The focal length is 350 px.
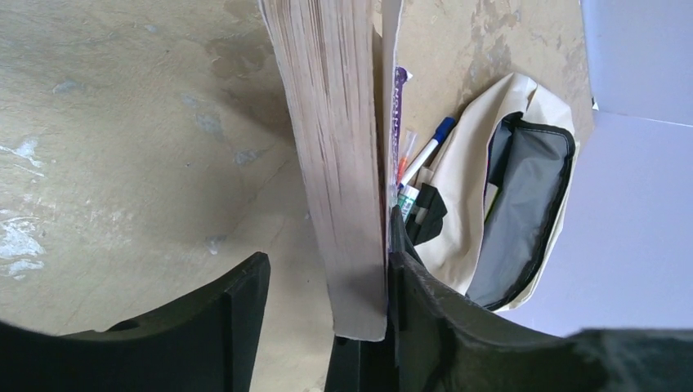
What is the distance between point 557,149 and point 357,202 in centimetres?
44.4

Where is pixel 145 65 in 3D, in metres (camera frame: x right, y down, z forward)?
(-0.116, -0.075, 0.195)

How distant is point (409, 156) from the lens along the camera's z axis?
387mm

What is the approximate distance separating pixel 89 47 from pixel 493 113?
37.5 centimetres

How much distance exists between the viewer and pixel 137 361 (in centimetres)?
5.4

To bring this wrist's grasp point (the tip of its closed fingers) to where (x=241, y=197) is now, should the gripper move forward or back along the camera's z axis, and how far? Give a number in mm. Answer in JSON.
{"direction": "forward", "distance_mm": 120}

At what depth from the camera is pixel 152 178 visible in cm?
22.0

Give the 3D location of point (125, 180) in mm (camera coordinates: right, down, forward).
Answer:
(-137, -12, 210)

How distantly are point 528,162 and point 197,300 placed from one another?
48.1 centimetres

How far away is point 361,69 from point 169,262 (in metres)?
0.209

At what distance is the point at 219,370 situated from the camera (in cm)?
8.7

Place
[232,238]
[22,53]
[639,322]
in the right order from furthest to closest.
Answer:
[639,322], [232,238], [22,53]

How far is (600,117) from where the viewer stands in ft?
2.773

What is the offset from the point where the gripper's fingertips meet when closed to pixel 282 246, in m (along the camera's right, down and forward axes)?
(-0.054, 0.017, 0.166)

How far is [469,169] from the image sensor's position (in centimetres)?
40.0

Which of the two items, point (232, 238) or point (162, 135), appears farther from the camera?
point (232, 238)

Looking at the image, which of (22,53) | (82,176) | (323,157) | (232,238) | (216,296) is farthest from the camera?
(232,238)

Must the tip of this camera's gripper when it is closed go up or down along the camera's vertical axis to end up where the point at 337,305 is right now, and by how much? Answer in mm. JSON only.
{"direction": "down", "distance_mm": 20}

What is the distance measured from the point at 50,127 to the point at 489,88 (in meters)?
0.442

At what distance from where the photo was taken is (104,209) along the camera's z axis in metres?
0.208

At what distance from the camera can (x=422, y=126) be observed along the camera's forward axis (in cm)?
38.6

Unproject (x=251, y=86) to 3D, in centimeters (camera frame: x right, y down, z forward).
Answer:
(-6.9, -7.8, 24.1)

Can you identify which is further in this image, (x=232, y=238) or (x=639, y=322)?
(x=639, y=322)

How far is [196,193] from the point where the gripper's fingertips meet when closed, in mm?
141

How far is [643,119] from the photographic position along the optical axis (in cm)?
79.1

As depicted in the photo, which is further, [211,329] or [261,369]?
[261,369]

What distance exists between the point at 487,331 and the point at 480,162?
1.142 ft
